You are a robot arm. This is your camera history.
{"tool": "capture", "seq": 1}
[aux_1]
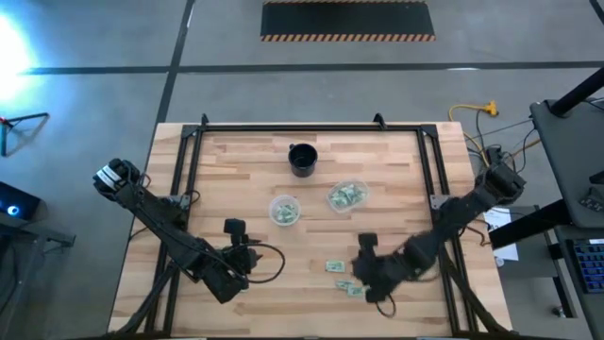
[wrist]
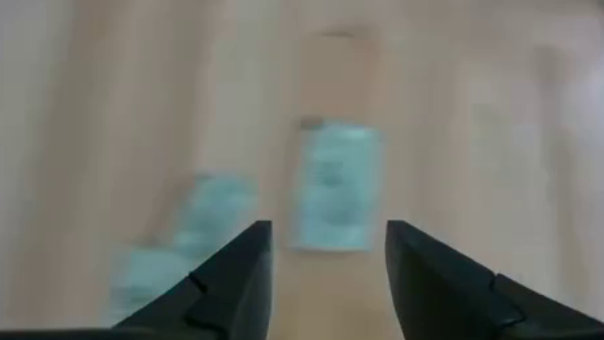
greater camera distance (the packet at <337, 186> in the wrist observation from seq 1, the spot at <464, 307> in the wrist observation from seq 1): the packet at <337, 186> in the wrist observation from seq 1
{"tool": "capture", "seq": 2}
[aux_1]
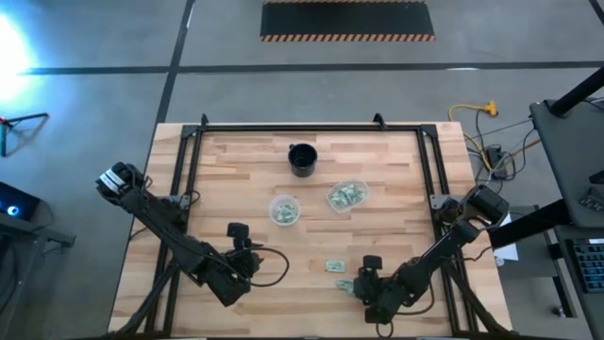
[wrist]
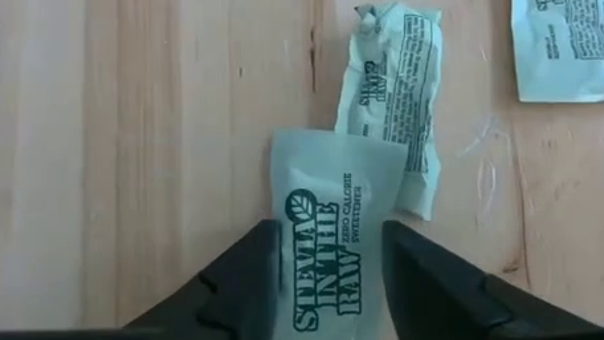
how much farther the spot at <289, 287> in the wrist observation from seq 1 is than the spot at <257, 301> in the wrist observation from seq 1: 4.0 inches
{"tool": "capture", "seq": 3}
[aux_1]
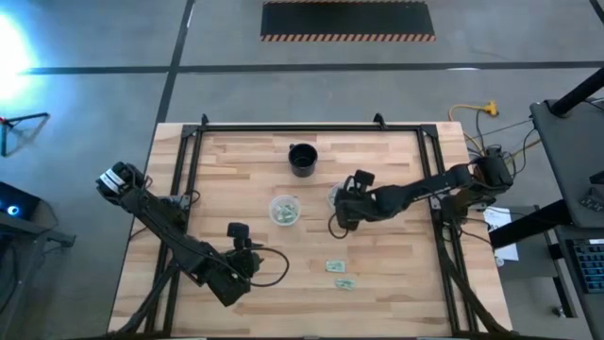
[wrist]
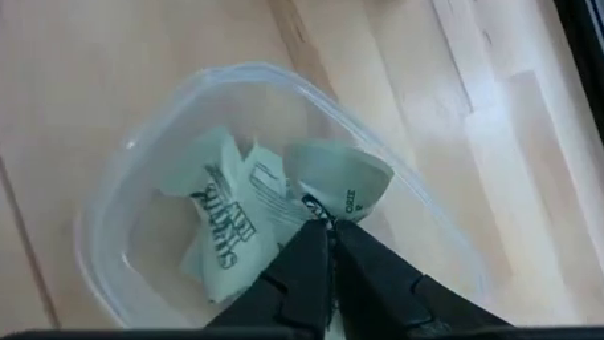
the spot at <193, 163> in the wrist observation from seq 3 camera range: 6.0 inches
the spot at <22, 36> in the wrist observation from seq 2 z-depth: 4.5 inches
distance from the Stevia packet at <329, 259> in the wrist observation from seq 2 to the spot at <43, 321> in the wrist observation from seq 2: 2.8 inches
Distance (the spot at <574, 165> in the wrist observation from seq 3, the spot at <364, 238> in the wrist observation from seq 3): 10.5 inches
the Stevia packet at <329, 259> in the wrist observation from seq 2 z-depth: 4.1 inches
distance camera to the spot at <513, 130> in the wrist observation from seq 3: 10.6 inches
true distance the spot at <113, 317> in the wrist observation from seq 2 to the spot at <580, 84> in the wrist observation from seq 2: 5.3 inches
